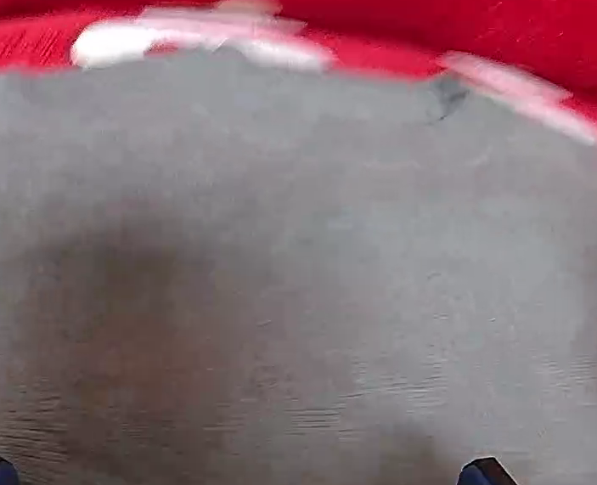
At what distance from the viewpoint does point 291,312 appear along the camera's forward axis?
0.16 m

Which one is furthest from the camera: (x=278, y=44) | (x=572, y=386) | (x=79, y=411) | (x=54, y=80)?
(x=278, y=44)

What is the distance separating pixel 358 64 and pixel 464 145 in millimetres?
84

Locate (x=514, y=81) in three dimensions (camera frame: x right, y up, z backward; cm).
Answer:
(14.9, 11.2, -32.8)

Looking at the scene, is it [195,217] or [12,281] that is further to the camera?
[195,217]

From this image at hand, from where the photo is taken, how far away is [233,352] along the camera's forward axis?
14.6cm

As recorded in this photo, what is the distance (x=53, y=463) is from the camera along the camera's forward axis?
11.3cm

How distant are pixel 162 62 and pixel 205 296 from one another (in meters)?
0.14

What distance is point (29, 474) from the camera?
11.0 centimetres

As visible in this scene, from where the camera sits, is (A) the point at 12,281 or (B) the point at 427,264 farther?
(B) the point at 427,264

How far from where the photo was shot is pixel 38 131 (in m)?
0.19

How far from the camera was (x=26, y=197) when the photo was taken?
16.6cm

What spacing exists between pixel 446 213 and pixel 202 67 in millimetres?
130

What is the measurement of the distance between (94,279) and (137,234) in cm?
2.2

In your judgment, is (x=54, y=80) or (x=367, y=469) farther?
(x=54, y=80)

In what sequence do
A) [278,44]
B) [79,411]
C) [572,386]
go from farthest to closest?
[278,44] > [572,386] > [79,411]

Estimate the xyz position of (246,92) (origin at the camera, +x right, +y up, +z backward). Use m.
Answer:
(-0.022, 0.069, -0.231)

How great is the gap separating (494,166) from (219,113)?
127mm

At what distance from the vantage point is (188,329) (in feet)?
0.48

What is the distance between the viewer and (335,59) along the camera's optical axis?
286 millimetres

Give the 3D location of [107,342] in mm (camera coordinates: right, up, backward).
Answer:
(-54, -28, -139)

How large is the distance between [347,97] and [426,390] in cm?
15.1

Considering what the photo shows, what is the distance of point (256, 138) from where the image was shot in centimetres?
21.1
